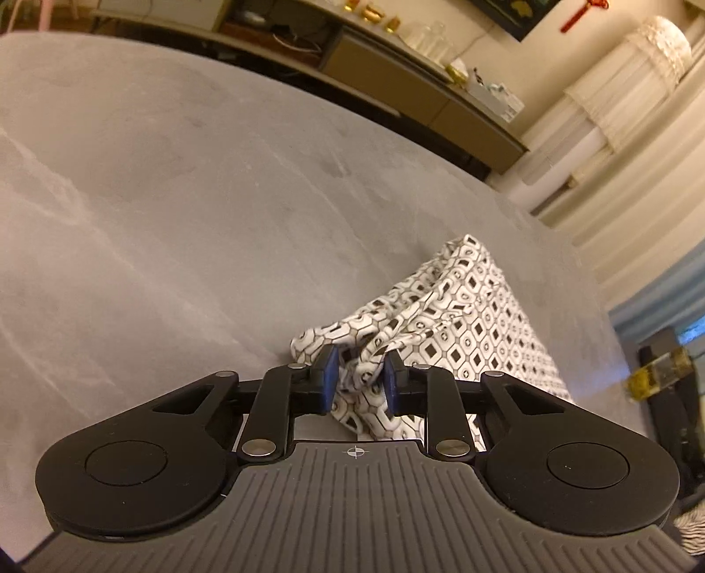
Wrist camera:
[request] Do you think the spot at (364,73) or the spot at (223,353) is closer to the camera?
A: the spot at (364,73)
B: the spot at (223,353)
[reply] B
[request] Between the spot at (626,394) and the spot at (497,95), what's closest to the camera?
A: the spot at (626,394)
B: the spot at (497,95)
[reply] A
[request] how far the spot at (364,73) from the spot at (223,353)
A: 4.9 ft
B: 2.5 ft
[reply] A
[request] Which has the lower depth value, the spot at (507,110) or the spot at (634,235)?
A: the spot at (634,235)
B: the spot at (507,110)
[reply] A
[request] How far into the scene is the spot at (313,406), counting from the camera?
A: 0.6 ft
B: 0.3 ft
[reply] B
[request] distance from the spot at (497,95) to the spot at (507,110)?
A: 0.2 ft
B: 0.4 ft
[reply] B
